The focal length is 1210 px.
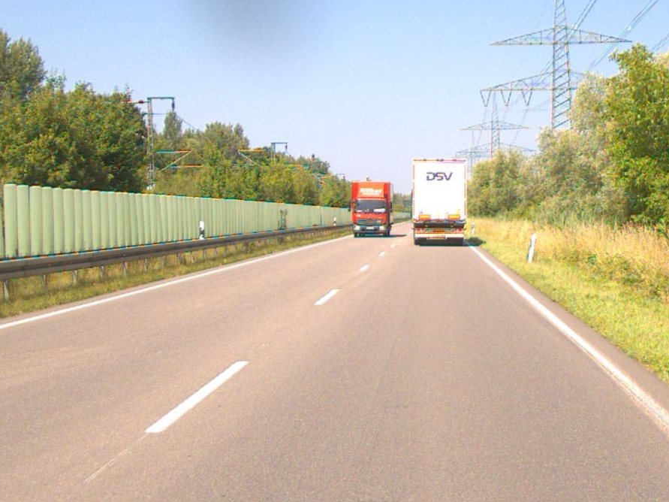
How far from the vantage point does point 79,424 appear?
9.15 meters

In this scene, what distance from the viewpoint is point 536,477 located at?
7109mm

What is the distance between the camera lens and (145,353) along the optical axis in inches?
540

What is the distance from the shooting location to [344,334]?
15.8m

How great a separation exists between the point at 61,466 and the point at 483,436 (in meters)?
2.83

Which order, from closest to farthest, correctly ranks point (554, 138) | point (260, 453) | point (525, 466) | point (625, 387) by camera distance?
point (525, 466), point (260, 453), point (625, 387), point (554, 138)

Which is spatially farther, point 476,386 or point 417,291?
point 417,291

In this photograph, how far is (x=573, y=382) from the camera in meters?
11.2

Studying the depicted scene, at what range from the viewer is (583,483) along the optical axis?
6.91m

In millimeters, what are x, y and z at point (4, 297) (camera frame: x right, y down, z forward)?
(-5553, 735, 21350)

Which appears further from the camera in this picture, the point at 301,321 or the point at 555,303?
the point at 555,303

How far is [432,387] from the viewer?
10867 millimetres

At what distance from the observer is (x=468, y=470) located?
290 inches

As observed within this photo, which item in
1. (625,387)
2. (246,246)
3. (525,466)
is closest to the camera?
(525,466)

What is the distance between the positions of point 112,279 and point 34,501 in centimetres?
1977

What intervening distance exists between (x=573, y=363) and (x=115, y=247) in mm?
17346

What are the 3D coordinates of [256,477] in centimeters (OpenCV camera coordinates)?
(-45, 127, 728)

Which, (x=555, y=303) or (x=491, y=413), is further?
(x=555, y=303)

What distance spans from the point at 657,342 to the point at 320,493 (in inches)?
312

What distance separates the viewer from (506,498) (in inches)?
265

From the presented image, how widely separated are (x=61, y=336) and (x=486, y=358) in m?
5.76

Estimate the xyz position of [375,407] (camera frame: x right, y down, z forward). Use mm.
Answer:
(328, 1200, 9795)

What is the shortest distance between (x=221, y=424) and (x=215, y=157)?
5531 centimetres
